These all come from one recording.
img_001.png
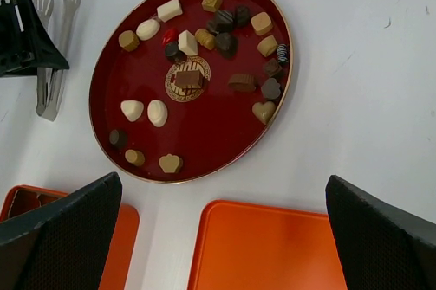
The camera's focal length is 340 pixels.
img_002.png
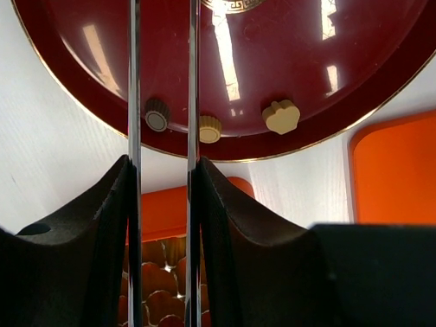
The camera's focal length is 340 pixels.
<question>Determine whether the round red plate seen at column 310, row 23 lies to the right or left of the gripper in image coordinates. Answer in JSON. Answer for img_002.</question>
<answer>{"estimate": "right"}</answer>
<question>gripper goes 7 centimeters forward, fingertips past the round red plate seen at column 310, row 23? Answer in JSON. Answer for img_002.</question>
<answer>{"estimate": false}</answer>
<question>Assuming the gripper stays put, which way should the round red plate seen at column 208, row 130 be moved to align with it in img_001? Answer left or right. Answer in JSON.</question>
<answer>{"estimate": "right"}</answer>
